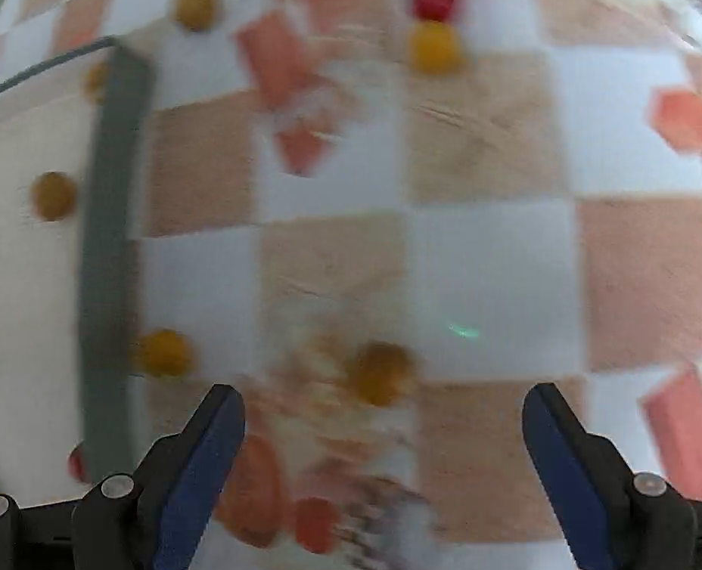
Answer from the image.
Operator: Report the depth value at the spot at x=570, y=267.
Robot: 6.2in.
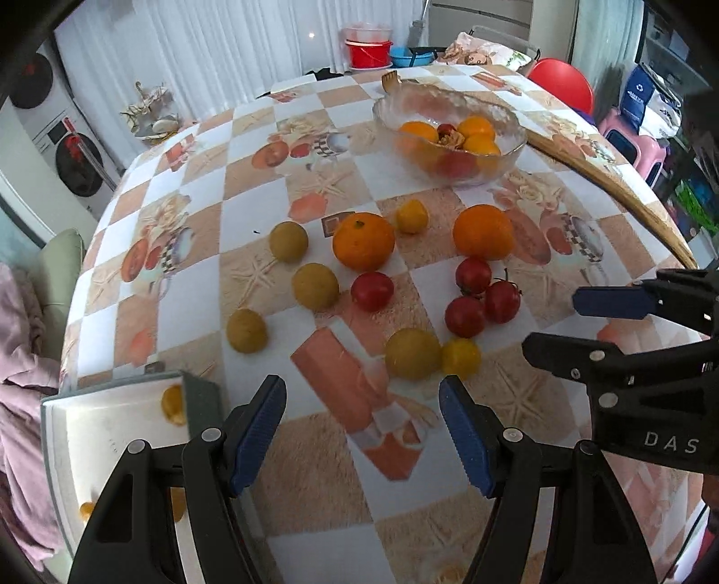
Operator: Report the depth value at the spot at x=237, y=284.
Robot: 7.1in.
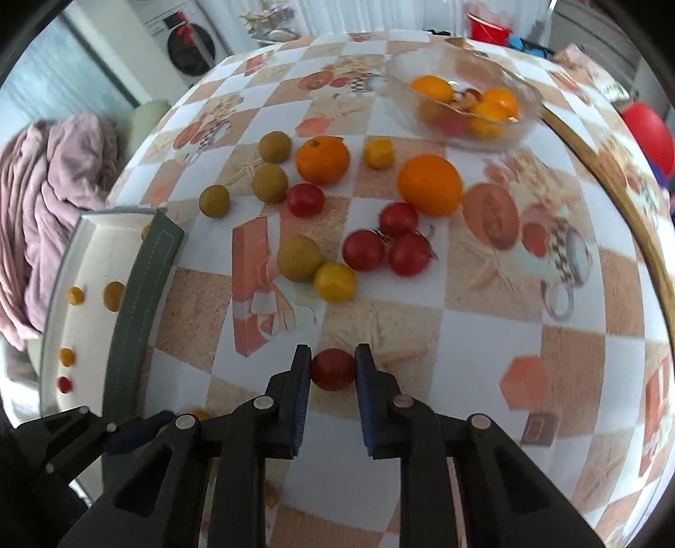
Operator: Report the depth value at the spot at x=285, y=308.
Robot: 5.9in.
